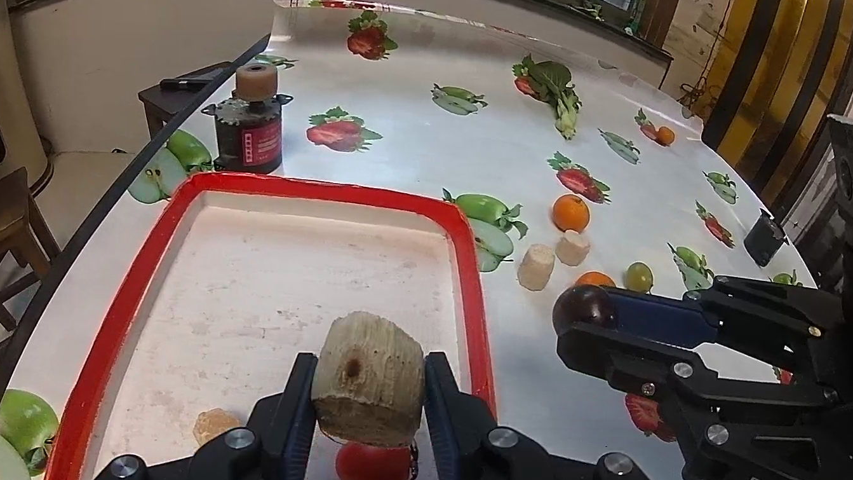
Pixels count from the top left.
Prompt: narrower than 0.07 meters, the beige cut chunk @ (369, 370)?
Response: Yep

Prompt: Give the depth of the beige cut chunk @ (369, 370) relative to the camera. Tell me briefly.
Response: 0.100 meters.

